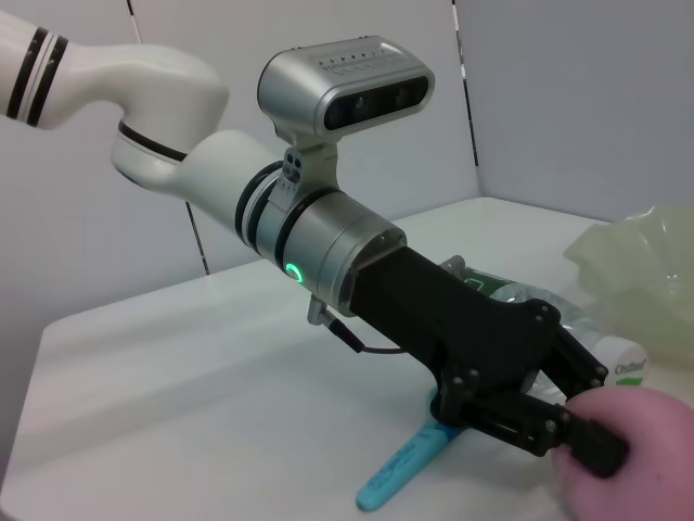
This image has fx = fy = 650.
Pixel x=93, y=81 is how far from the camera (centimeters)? 38.6 cm, roughly.
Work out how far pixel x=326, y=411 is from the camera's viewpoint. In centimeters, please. About 44.4 cm from the camera.
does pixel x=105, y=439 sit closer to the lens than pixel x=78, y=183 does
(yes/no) yes
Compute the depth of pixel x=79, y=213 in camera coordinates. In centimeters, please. Roughly 78.6 cm from the viewpoint.
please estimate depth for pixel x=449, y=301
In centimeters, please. Looks like 32.0 cm.
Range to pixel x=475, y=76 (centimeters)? Pixel x=475, y=76 sits about 87.0 cm away.
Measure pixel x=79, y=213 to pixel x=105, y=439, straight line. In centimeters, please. Just about 39.3 cm.
